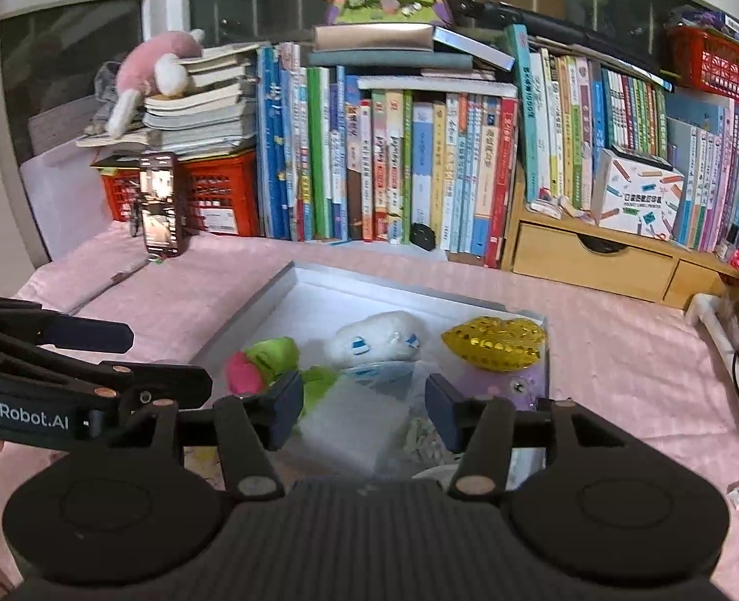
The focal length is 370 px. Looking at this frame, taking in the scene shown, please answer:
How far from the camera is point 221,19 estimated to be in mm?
652

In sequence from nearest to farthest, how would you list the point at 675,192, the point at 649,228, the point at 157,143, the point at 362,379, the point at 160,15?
the point at 362,379, the point at 675,192, the point at 649,228, the point at 157,143, the point at 160,15

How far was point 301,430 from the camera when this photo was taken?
0.25 meters

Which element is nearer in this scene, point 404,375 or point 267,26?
point 404,375

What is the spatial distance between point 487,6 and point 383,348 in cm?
45.7

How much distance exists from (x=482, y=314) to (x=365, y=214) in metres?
0.25

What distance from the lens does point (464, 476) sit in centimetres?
6.1

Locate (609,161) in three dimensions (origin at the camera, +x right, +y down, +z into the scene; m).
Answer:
(0.300, -0.171, 0.373)

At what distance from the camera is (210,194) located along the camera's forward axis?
0.54m

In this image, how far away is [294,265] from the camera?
44.3 cm

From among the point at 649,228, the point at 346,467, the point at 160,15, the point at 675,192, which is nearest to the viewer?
the point at 346,467

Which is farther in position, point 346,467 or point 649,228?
point 649,228

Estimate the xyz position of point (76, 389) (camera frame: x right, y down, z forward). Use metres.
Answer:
(-0.086, 0.027, 0.083)

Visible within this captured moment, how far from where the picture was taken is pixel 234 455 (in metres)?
0.07

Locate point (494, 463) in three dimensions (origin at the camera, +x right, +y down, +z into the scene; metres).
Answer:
(0.024, 0.031, 0.064)

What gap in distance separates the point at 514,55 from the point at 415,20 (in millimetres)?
148

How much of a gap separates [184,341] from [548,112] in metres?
0.53

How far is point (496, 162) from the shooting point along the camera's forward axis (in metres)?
0.45

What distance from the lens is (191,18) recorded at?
60.3cm

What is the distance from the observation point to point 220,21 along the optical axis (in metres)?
0.66

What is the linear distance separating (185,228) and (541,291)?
566 millimetres

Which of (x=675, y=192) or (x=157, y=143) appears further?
(x=157, y=143)

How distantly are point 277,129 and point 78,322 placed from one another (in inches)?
15.56
